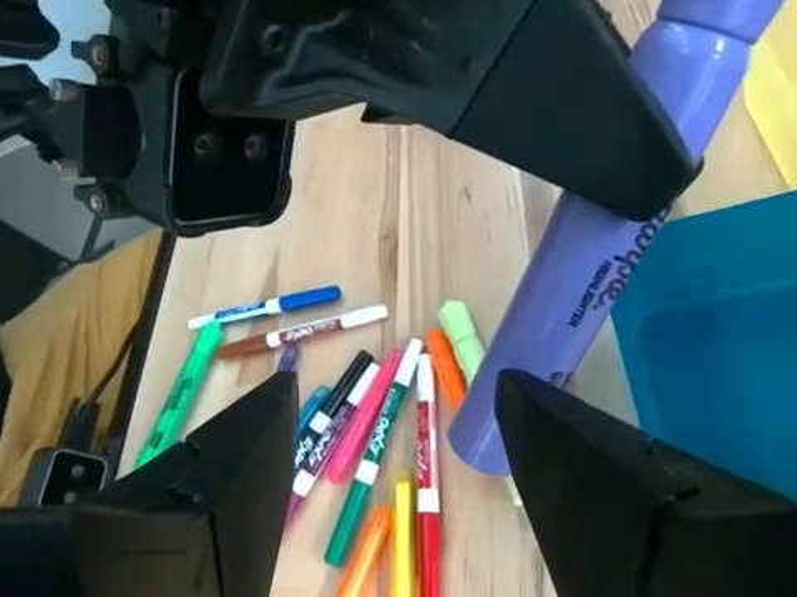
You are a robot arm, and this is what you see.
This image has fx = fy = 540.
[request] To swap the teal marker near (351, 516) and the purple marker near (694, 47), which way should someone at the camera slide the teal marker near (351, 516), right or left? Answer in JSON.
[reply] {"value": "right"}
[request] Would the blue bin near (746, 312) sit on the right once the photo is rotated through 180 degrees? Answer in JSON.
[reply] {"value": "no"}
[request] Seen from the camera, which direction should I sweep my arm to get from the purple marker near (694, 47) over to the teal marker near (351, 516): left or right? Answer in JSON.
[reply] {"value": "left"}
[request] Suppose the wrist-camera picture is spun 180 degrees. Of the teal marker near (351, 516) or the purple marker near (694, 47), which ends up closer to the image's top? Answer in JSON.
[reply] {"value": "the teal marker"}
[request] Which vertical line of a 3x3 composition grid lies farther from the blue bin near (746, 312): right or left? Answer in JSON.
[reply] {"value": "left"}
